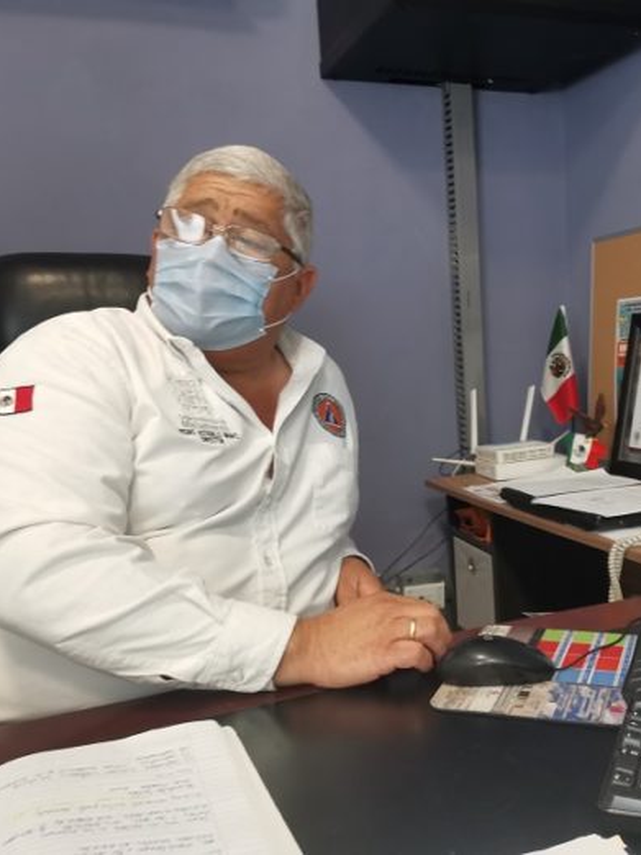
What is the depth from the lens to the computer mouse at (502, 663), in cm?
87.8
